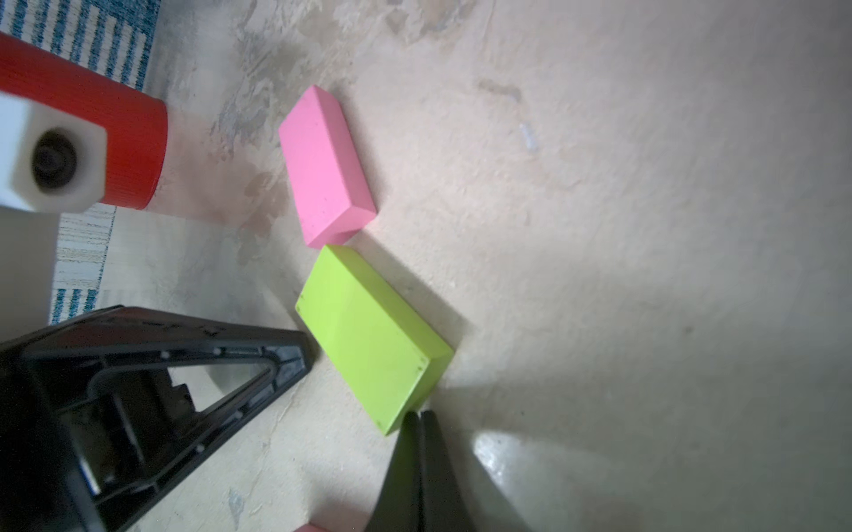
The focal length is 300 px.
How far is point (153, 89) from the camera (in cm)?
31.5
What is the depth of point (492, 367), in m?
0.09
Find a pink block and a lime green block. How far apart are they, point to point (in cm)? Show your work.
Pink block: at (335, 207), depth ≈ 11.2 cm
Lime green block: at (388, 355), depth ≈ 9.2 cm
Gap across the image ≈ 5.1 cm
Depth gap = 11.2 - 9.2 = 2.0 cm
Distance = sqrt(gap across the image^2 + depth gap^2) = sqrt(5.1^2 + 2.0^2) = 5.5 cm
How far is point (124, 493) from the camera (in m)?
0.10
